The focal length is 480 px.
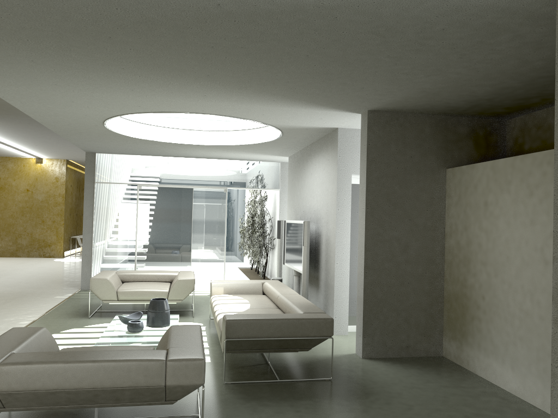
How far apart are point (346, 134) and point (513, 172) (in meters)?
2.43

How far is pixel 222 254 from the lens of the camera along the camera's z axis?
9919 mm

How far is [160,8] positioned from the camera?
2.84 meters

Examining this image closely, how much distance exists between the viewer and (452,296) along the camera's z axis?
5240mm

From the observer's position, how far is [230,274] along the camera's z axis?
12.7m

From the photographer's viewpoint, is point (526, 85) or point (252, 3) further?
point (526, 85)

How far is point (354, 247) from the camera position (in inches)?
256

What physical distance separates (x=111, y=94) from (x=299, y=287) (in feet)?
13.7

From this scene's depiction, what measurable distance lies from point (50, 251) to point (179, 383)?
1468 centimetres

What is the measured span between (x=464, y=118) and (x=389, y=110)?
92cm

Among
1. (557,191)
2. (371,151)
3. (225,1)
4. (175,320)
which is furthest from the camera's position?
(175,320)

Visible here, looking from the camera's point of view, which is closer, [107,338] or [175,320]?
[107,338]

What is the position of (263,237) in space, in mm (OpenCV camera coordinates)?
(-337, 620, 10476)

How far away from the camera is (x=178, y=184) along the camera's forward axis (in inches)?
386

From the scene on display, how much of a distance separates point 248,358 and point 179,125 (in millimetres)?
4310

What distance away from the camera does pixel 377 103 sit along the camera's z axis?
16.3 feet

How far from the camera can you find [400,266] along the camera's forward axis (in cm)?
532

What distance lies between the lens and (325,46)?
338cm

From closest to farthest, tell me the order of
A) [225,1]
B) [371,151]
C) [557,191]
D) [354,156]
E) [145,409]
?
[557,191], [225,1], [145,409], [371,151], [354,156]

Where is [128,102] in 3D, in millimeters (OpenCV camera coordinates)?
(-1616, -1152, 5200)

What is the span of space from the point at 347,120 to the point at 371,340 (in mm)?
2577

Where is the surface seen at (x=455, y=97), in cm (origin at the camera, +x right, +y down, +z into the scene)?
(170, -107, 464)

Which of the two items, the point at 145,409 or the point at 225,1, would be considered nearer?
the point at 225,1
